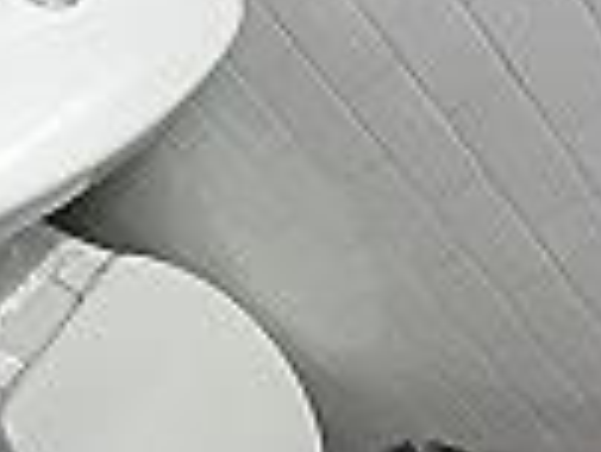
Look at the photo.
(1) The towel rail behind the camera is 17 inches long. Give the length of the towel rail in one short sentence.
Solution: The towel rail is 17 inches long.
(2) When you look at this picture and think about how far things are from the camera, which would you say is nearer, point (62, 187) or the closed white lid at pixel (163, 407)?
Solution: Point (62, 187)
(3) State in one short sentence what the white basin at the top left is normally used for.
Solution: It is normally used for washing hands.
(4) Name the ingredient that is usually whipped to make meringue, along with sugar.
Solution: Egg whites
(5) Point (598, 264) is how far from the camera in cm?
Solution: 56 cm
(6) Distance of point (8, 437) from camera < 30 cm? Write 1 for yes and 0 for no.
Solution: 0
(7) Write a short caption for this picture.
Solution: Bathroom corner with grey tiles
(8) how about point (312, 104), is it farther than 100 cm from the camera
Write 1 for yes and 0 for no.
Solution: 0
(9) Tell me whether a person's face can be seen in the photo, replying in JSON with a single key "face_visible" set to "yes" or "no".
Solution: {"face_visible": "no"}
